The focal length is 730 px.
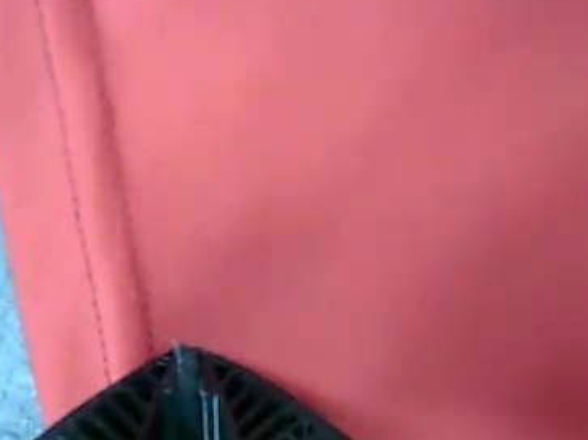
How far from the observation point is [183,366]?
125 millimetres

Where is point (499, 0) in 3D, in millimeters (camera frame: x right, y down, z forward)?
(32, -34, 119)

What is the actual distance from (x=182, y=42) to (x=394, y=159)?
0.132 ft

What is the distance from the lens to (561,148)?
0.12 m

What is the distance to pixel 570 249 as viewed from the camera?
127mm

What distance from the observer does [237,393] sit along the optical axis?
0.387ft

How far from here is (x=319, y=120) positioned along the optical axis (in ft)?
0.41

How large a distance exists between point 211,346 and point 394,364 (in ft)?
0.11

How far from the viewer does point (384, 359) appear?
131mm

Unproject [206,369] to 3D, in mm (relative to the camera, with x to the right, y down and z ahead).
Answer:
(-15, 25, 122)

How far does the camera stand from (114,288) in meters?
0.13

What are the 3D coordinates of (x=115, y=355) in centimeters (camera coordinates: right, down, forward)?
(-3.2, 2.5, 13.1)

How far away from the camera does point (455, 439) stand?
134 millimetres

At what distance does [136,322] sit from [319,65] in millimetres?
55

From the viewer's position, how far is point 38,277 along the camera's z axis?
129 mm

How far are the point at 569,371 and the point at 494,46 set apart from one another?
0.06 meters

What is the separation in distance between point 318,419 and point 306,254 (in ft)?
0.10
